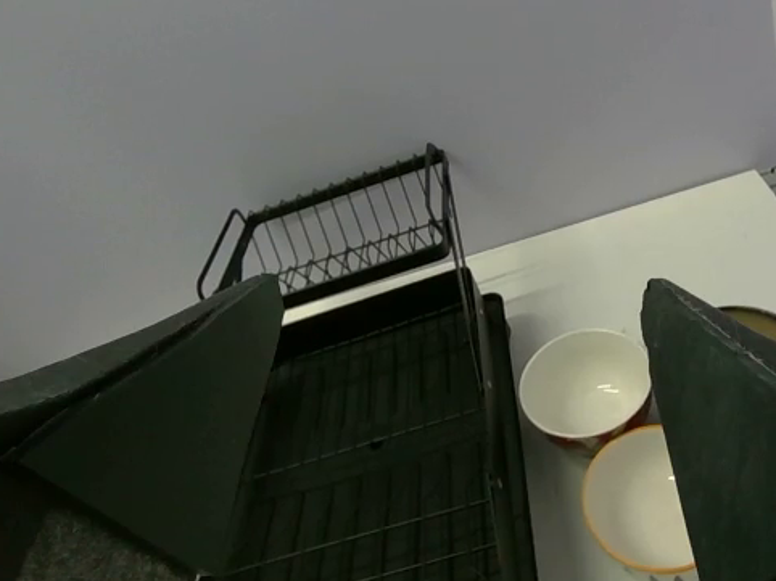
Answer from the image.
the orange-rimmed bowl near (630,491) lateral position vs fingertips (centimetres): 12 right
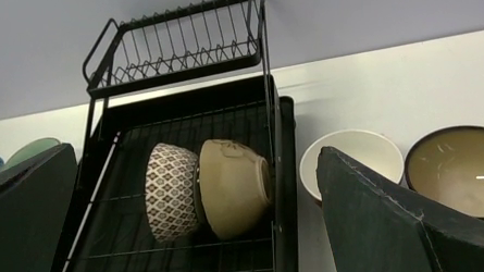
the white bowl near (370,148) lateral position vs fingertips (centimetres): 20 right
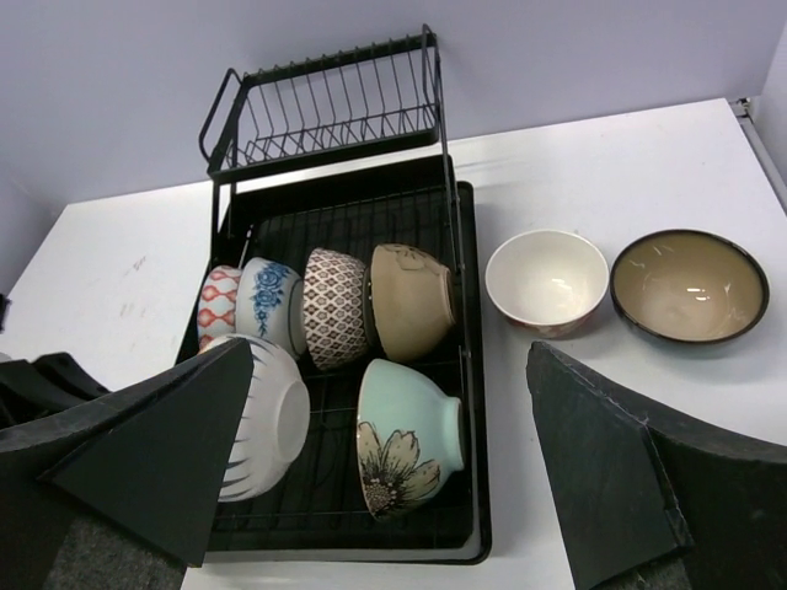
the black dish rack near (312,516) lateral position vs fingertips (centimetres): 8 left
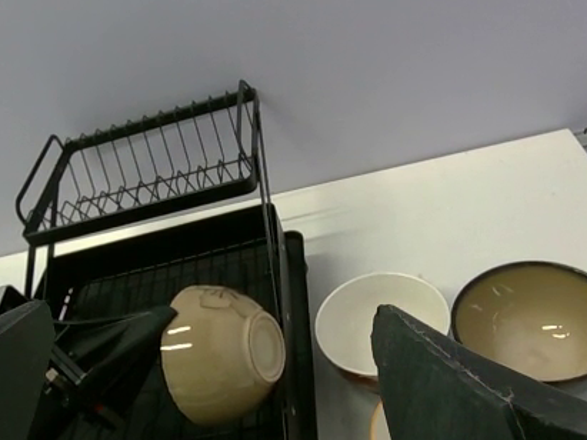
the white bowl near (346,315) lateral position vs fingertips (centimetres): 11 right
